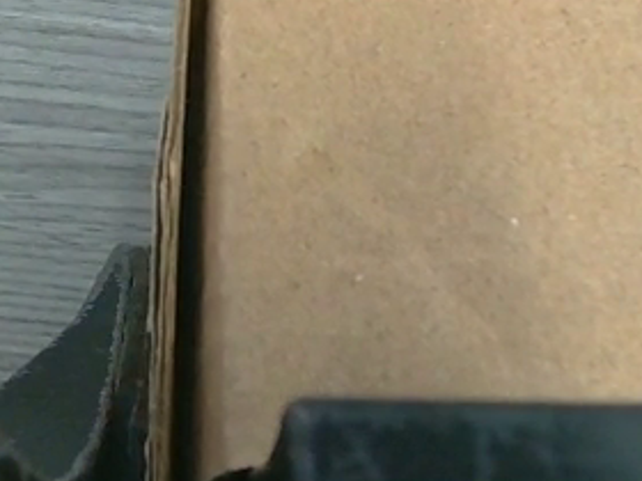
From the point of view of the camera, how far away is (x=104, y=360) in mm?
96

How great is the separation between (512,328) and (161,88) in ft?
0.364

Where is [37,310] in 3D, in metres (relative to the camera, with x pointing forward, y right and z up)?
(0.152, -0.049, -0.012)

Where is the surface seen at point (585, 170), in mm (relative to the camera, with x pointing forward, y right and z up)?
(77, 21, 6)

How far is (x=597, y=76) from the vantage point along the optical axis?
0.265 feet

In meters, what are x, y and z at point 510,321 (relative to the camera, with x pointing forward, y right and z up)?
(0.071, 0.014, -0.006)

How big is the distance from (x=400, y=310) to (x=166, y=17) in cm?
11.7

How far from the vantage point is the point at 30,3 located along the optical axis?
0.541ft

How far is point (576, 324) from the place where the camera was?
7.2cm

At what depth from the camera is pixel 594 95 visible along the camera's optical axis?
80mm

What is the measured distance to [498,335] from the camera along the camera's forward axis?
2.80 inches

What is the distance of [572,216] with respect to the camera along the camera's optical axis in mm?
76

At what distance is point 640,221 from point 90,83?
11.5 cm

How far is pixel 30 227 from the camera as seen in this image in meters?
0.155

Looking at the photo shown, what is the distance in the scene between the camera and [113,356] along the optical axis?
9.8 centimetres

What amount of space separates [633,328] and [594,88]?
2.1cm

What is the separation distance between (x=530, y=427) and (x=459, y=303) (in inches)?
1.38
